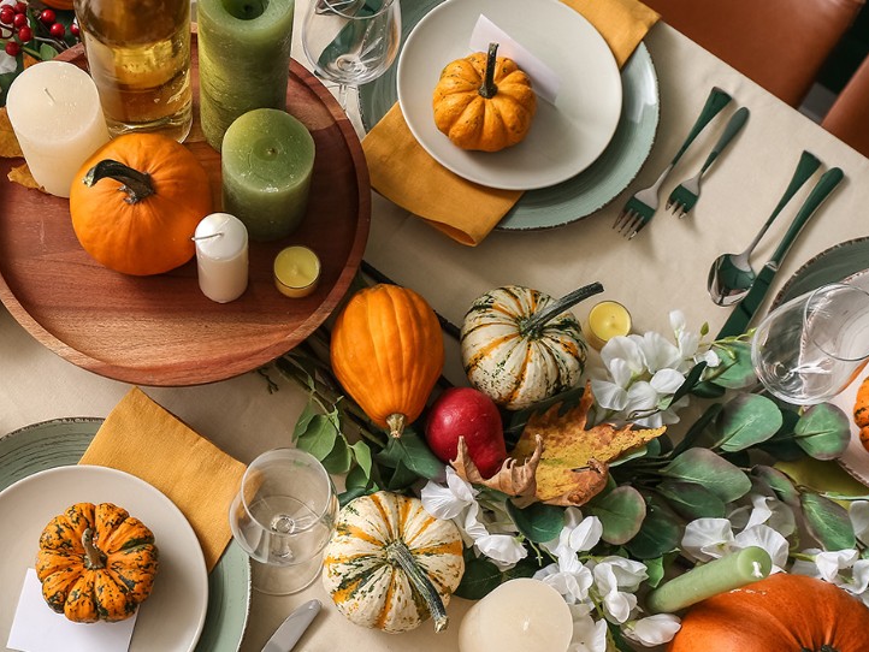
Question: I need the width of the wooden round platter seen at (172, 297). A rough figure will do.
Answer: To fit around the wooden round platter seen at (172, 297), the fingers should spread 0.30 m.

Question: What's the camera depth reading for the wooden round platter seen at (172, 297)? A rough figure will do.
Answer: By my estimate, the wooden round platter seen at (172, 297) is 0.88 m from the camera.

